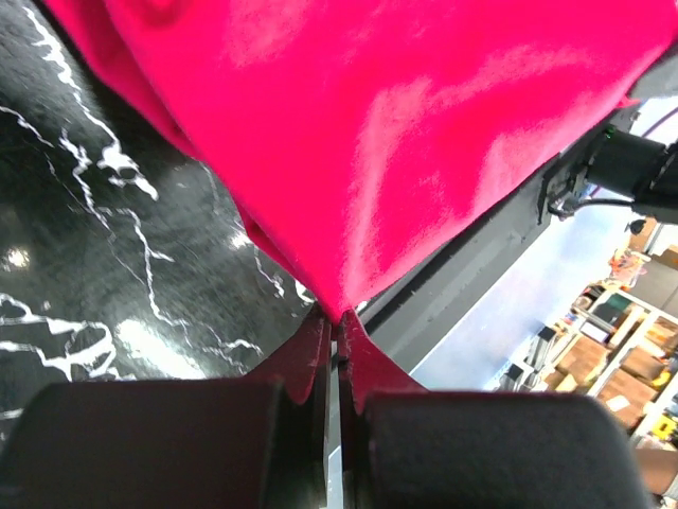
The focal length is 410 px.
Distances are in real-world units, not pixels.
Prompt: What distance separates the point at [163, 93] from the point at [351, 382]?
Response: They're about 97mm apart.

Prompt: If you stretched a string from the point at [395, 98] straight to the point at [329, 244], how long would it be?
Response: ~54mm

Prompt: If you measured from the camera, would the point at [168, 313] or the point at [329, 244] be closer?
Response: The closer one is the point at [329, 244].

